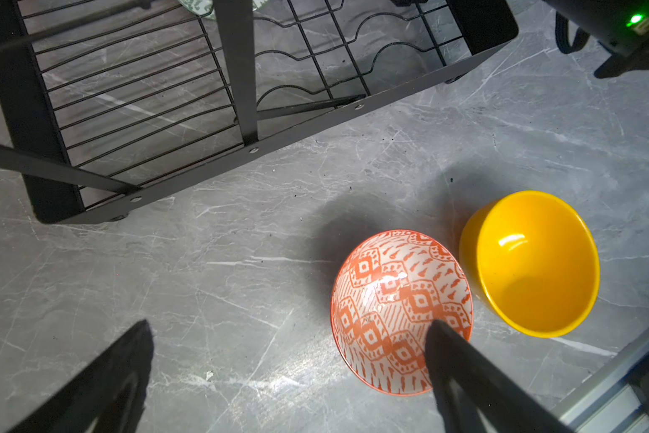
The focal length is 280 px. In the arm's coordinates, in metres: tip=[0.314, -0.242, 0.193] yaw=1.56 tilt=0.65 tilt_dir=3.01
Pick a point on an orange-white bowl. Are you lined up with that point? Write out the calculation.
Orange-white bowl: pixel (390, 300)
Spot straight below the gripper: (271, 269)
Error right in the image ≈ 0.112 m
Error up in the image ≈ -0.027 m
Image right, in the arm's axes = (cos(yaw), sin(yaw)) = (cos(1.56), sin(1.56)) = (0.011, 1.000)
Image up, in the arm's axes = (-sin(yaw), cos(yaw)) = (-1.000, 0.011)
Move = error right * image right + error up * image up = 0.112 * (0.011, 1.000) + (-0.027) * (-1.000, 0.011) = (0.028, 0.112) m
Goal = tip + move = (0.314, -0.242) + (0.028, 0.112) = (0.342, -0.130) m
Distance to move = sqrt(0.028^2 + 0.112^2) = 0.115 m
Lined up (within 0.02 m)? 0.115 >= 0.02, so no
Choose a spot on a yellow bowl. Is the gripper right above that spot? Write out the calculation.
Yellow bowl: pixel (539, 265)
Spot straight below the gripper: (271, 269)
Error right in the image ≈ 0.257 m
Error up in the image ≈ 0.002 m
Image right, in the arm's axes = (cos(yaw), sin(yaw)) = (cos(1.56), sin(1.56)) = (0.011, 1.000)
Image up, in the arm's axes = (-sin(yaw), cos(yaw)) = (-1.000, 0.011)
Move = error right * image right + error up * image up = 0.257 * (0.011, 1.000) + 0.002 * (-1.000, 0.011) = (0.001, 0.257) m
Goal = tip + move = (0.314, -0.242) + (0.001, 0.257) = (0.315, 0.015) m
Distance to move = sqrt(0.001^2 + 0.257^2) = 0.257 m
Lined up (within 0.02 m)? 0.257 >= 0.02, so no
